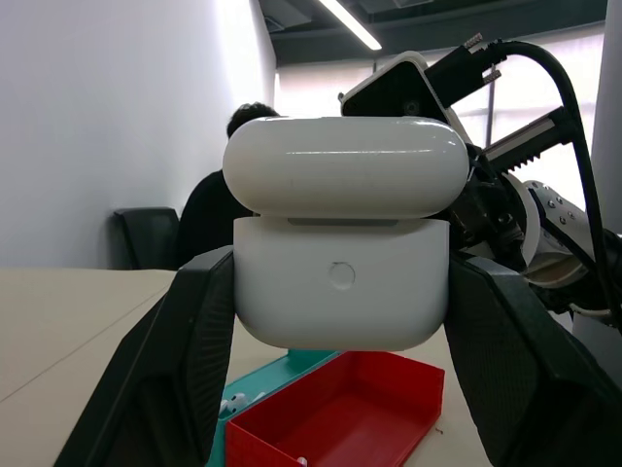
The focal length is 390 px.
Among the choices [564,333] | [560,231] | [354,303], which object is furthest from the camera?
[560,231]

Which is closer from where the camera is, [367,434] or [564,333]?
[564,333]

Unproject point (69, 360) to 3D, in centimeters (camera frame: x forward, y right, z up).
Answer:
(39.7, -25.0, -13.1)

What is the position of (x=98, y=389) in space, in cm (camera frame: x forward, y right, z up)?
(6.1, -3.3, -2.5)

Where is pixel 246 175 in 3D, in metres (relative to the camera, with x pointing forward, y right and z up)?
(0.078, -0.013, 0.012)

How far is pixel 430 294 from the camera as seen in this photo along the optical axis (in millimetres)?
86

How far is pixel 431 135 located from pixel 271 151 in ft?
0.107

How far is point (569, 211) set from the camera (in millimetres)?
252

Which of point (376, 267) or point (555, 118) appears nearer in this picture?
point (376, 267)

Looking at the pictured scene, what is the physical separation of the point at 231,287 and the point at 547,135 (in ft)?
0.509

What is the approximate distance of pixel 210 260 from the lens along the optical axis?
0.087 meters

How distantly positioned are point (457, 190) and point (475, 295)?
0.022 metres

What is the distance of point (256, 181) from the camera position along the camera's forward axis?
7.8cm

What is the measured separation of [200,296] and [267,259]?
22 mm

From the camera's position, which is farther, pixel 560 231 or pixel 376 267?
pixel 560 231

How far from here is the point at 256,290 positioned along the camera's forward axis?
8.9cm

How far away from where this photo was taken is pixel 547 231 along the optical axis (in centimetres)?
24.5

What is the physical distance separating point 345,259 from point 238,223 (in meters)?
0.026

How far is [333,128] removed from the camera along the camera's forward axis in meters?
0.078

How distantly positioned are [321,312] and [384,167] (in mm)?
35

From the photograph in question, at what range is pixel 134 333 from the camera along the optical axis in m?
0.066

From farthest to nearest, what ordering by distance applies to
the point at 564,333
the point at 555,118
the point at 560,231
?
the point at 560,231, the point at 555,118, the point at 564,333

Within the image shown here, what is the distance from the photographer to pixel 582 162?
165 millimetres
